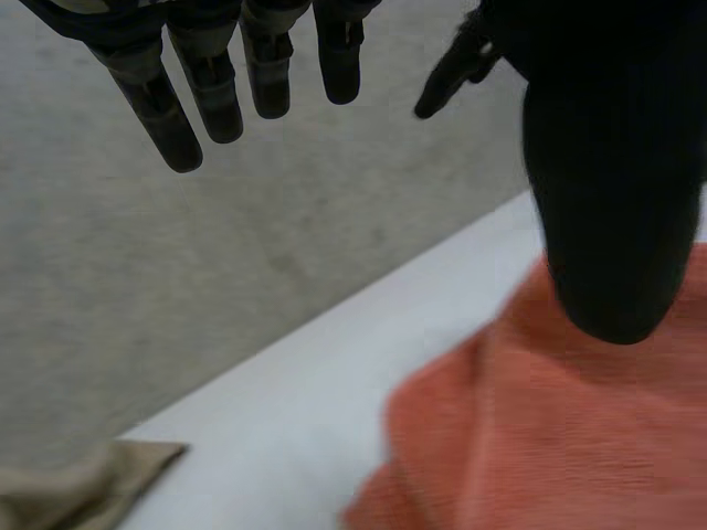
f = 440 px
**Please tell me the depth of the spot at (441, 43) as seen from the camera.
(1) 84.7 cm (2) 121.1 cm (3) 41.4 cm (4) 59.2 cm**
1

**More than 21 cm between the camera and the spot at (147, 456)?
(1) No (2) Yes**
2

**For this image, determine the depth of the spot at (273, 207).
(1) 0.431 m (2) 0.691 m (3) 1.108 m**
2

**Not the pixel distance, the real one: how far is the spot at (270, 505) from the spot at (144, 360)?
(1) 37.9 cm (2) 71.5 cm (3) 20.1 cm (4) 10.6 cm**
1

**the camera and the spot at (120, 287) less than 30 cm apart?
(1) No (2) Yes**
1

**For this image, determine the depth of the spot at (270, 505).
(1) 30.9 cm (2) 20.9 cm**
1

